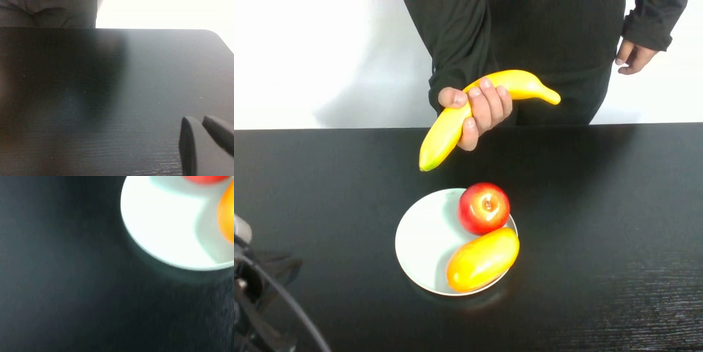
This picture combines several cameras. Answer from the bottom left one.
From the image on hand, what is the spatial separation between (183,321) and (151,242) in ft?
0.33

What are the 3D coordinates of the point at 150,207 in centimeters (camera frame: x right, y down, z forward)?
(4.2, -7.0, 43.4)

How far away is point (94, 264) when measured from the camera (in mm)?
427

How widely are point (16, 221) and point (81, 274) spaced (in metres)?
0.13

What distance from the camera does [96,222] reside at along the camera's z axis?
451 millimetres

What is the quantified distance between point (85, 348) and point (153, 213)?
177 millimetres

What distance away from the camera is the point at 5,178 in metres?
0.52

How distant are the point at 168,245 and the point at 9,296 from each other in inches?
8.02

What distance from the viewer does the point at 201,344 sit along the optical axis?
14.22 inches

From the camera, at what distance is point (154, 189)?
443 mm

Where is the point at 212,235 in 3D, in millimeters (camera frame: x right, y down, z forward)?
(109, -33, 401)

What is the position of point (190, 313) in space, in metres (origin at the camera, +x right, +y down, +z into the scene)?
(0.079, 0.052, 0.375)

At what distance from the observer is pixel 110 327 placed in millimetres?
392

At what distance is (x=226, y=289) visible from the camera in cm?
37.6

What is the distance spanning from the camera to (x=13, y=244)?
0.47m

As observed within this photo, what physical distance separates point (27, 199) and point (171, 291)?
0.24 m

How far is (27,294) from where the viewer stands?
43.4 cm

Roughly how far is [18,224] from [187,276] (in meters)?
0.24
